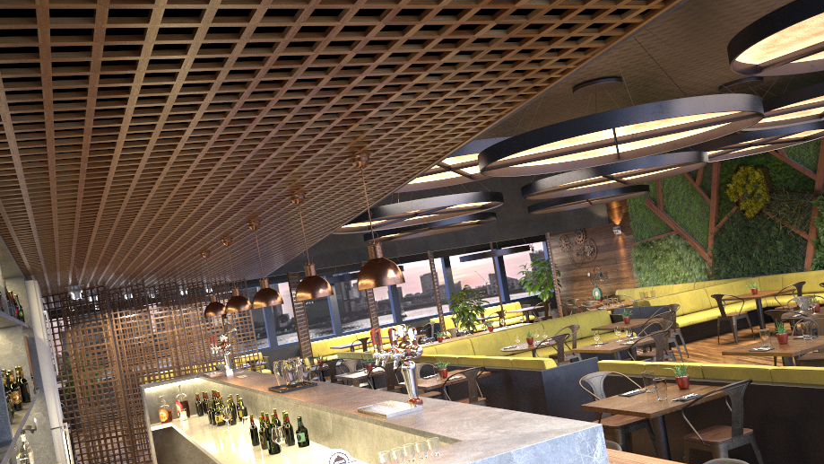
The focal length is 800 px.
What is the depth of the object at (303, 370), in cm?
586.2
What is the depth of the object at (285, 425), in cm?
626.9
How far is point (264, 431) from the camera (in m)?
6.156
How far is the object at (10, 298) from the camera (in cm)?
576.8
